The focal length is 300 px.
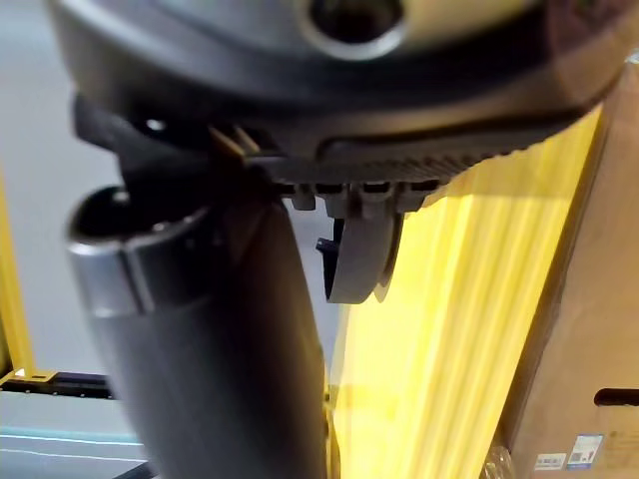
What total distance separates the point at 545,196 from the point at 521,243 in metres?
0.017

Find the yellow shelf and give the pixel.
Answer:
(449, 319)

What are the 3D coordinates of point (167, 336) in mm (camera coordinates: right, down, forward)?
(-25, 15, 49)

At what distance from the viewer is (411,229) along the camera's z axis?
171mm

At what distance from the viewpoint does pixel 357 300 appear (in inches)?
8.57

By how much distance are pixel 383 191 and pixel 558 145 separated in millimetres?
54

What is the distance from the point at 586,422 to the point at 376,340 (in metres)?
0.211

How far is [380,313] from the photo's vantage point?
9.44 inches

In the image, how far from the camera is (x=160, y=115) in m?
0.050

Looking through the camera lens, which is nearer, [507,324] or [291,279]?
[291,279]

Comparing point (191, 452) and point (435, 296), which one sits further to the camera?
point (435, 296)

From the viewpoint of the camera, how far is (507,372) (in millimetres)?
123

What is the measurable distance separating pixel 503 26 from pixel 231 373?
0.066 m

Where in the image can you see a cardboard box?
[589, 300]

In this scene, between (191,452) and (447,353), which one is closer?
(191,452)

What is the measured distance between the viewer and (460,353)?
0.400ft

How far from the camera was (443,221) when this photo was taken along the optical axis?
0.128 meters

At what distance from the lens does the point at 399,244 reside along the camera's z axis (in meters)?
0.189

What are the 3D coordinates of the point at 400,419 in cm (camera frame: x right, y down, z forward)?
(4.0, 9.3, 16.2)
